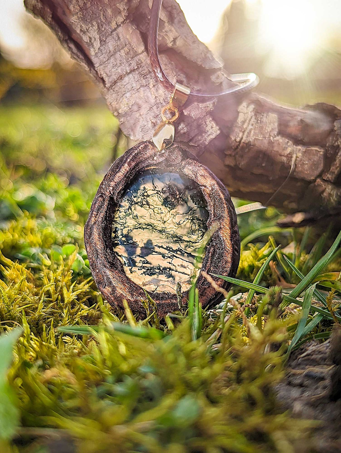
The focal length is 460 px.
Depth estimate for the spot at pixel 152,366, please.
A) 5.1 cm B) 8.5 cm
B)

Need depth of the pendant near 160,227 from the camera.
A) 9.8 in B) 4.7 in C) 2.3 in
B)

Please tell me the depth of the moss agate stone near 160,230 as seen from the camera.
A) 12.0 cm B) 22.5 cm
A)

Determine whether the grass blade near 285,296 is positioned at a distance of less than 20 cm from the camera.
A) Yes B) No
A)

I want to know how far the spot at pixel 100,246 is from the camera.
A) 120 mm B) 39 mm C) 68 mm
A)

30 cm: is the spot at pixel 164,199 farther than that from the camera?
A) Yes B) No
B)

